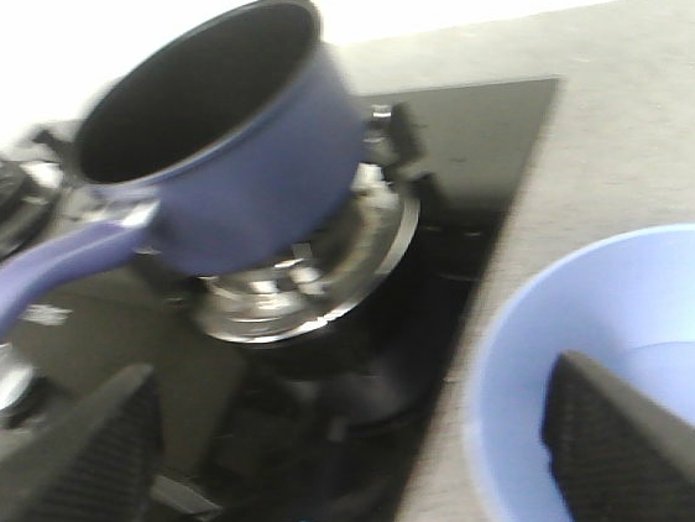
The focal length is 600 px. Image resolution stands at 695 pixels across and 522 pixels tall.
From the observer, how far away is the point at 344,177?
34.0 centimetres

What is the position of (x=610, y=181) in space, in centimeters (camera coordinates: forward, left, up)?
(36.2, -15.8, 4.8)

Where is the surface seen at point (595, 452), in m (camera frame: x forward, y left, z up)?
(0.091, -0.037, -0.028)

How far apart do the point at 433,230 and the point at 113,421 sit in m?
0.317

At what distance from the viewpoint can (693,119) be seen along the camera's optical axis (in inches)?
14.35

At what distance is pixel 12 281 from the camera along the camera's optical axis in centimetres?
25.4

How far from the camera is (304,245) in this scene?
1.204 ft

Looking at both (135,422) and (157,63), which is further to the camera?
(157,63)

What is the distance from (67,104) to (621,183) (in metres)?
0.860

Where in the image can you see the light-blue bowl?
(599, 361)

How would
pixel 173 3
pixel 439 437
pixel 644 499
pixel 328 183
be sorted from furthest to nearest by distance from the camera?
pixel 173 3, pixel 328 183, pixel 439 437, pixel 644 499

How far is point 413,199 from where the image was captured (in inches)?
15.89

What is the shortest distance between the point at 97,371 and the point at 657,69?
44.3 centimetres

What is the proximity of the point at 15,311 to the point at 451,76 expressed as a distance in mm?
380

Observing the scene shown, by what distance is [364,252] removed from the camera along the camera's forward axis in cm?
38.9

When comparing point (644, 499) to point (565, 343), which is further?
point (565, 343)

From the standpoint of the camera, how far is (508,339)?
274 millimetres

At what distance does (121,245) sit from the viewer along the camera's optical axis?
0.284 metres
